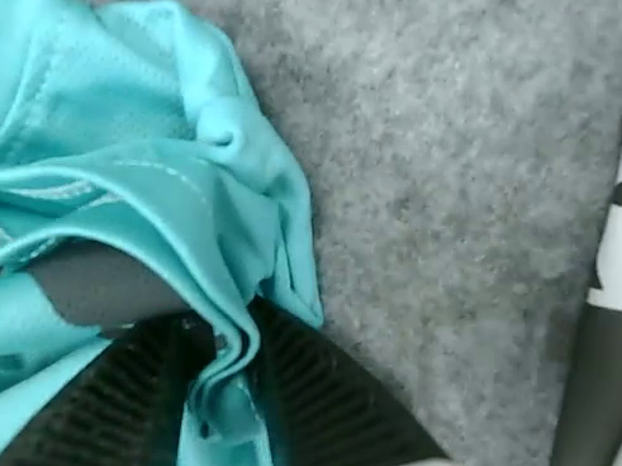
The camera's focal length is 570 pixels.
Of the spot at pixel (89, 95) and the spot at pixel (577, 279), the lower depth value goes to the spot at pixel (89, 95).
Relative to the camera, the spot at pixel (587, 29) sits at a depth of 4.5 inches.
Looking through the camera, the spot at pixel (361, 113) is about 4.6 inches away.
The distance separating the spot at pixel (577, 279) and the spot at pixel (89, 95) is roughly 4.2 inches.
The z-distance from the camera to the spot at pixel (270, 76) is 4.5 inches.
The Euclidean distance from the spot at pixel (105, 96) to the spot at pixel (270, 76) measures 1.3 inches.
